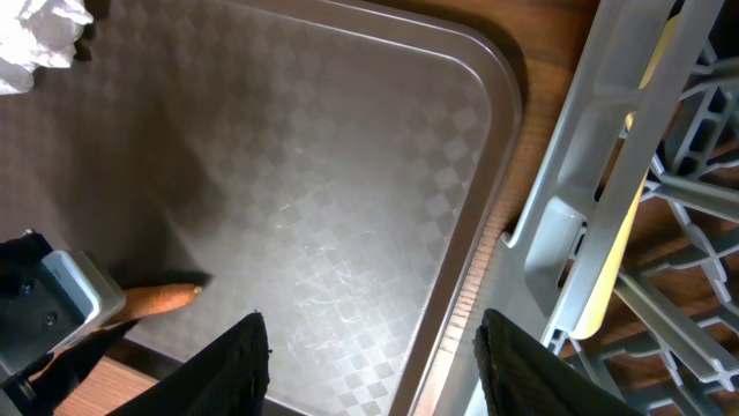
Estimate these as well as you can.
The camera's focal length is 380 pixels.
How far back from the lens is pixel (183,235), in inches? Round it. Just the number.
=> 11
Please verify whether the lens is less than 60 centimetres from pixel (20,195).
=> yep
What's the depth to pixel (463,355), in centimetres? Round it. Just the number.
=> 23
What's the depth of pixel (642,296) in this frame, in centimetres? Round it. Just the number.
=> 17
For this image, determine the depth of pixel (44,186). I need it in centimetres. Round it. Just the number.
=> 29
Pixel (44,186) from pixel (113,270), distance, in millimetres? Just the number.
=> 86
